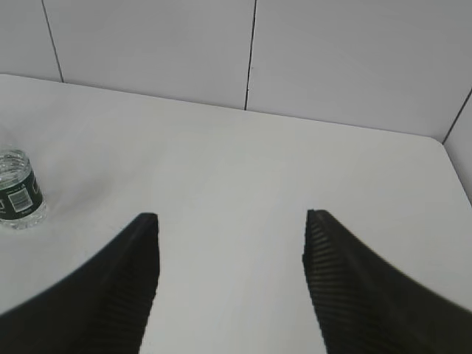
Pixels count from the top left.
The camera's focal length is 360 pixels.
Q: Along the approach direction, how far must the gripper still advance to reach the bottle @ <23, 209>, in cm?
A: 30.0 centimeters
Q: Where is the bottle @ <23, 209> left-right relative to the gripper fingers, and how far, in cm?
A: 25.8 centimeters left
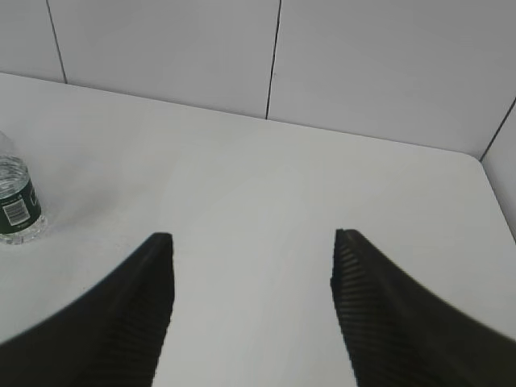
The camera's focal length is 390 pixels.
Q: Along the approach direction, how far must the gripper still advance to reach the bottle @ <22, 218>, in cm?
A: 30.2 centimeters
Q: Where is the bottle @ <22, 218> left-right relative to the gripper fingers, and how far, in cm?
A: 26.1 centimeters left
